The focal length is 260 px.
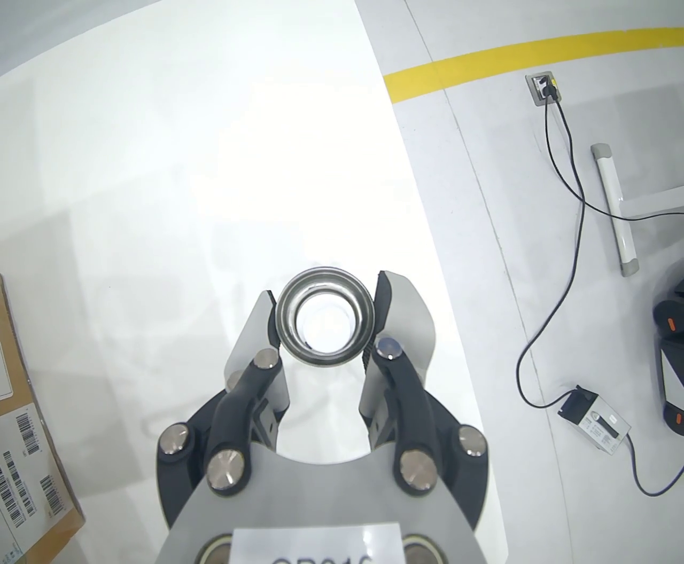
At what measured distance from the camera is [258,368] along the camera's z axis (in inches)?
3.30

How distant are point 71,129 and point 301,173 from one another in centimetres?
17.7

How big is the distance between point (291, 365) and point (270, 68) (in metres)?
0.223

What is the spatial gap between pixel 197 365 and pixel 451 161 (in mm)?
919

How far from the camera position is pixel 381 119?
0.618ft

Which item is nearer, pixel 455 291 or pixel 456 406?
pixel 456 406

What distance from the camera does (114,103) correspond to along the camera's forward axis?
0.177m

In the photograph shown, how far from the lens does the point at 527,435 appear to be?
85.5cm

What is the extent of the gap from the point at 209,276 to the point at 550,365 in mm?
1096

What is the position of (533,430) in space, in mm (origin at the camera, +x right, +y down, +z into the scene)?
(683, 501, 855)

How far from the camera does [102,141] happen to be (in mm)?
179

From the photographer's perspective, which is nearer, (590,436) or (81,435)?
(81,435)

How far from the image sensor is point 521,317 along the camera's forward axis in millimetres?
840

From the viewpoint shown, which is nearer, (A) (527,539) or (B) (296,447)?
(B) (296,447)

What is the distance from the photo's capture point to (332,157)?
0.621 ft

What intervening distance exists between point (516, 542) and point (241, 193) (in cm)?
146.8

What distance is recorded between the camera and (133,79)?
0.580ft

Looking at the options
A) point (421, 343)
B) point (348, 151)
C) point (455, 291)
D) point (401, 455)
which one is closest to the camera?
point (401, 455)

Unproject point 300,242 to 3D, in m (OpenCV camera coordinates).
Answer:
(-0.026, -0.029, 0.193)

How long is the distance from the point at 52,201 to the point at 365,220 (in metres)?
0.235

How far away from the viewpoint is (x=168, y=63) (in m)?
0.177

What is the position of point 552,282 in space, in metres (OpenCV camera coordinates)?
(0.738, -0.006, 0.844)

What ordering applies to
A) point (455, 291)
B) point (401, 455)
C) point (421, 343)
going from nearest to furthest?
point (401, 455) < point (421, 343) < point (455, 291)
